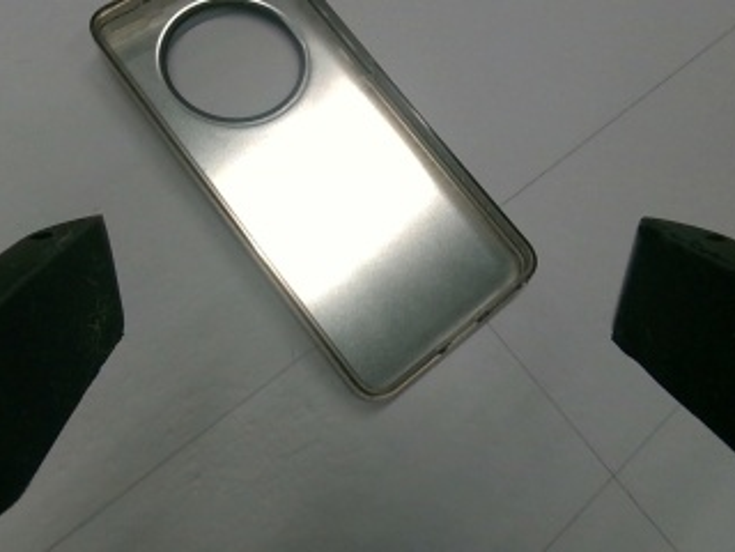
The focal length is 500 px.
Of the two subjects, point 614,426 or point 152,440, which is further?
point 614,426

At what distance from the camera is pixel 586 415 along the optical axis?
17.2cm

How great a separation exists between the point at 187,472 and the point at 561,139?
181 millimetres

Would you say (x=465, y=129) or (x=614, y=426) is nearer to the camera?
(x=614, y=426)

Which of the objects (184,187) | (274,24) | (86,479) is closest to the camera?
(86,479)

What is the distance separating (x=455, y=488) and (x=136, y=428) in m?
0.099

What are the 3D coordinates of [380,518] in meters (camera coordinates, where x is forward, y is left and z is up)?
(0.150, -0.004, -0.073)

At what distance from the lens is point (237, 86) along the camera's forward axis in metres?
0.181

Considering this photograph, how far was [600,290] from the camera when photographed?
0.186 metres

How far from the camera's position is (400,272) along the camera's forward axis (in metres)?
0.173

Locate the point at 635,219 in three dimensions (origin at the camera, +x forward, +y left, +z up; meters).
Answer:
(0.198, -0.102, 0.022)

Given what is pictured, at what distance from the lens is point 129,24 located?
17.8 centimetres

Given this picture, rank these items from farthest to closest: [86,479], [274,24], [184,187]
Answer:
1. [274,24]
2. [184,187]
3. [86,479]

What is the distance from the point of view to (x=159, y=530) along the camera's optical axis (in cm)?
13.7

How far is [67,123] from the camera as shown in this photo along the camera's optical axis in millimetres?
164

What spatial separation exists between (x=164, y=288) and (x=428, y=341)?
0.088 meters

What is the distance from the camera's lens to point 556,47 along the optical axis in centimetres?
21.4

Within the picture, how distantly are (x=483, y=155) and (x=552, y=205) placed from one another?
0.105 feet

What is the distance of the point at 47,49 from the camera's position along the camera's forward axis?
170mm

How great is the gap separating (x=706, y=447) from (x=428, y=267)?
112 millimetres

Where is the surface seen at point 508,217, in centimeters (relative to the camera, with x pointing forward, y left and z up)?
(18.8, -5.2, 2.2)

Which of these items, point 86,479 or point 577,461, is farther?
point 577,461
